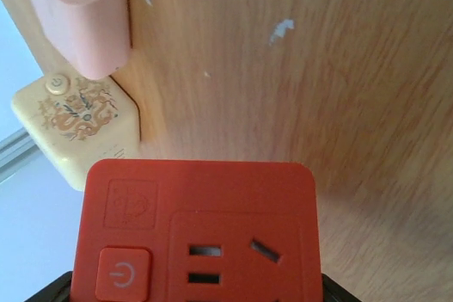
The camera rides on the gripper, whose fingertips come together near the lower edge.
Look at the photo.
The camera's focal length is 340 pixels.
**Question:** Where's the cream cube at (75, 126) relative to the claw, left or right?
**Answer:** left

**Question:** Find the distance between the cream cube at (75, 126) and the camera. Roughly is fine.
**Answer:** 7 inches

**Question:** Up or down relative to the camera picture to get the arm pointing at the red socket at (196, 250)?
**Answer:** up

